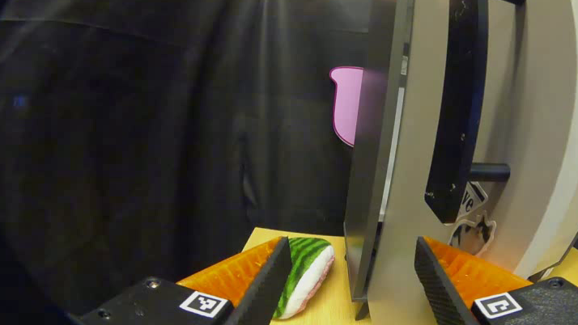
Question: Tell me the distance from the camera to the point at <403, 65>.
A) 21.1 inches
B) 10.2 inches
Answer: B

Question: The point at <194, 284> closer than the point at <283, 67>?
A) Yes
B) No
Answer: A

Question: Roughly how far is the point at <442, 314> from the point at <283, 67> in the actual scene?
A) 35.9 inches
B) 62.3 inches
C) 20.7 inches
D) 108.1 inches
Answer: A

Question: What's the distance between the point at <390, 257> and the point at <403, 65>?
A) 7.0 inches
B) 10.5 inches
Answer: B

